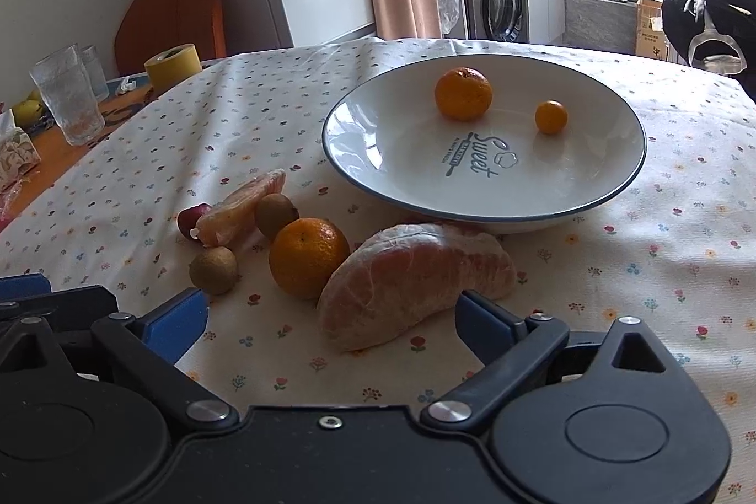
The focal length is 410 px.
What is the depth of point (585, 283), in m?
0.17
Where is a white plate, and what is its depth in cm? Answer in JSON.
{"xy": [490, 171], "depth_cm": 24.0}
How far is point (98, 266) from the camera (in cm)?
24.9
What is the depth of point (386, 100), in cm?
30.0
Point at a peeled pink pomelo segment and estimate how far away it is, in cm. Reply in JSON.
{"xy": [407, 273], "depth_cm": 15.8}
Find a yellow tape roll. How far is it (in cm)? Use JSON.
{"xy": [172, 67], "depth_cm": 51.7}
